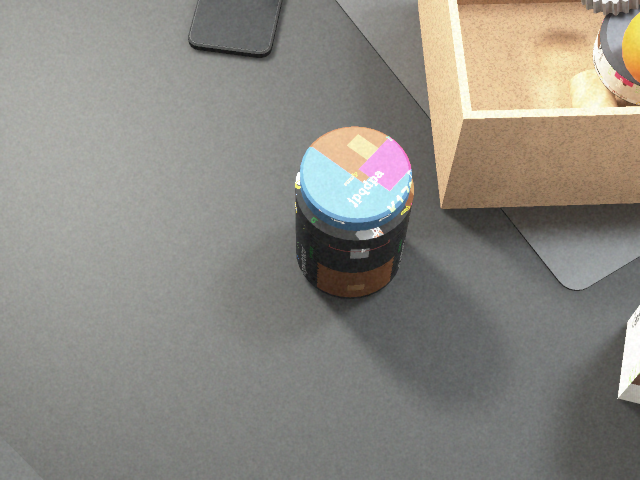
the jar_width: 75 mm
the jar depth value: 627 mm
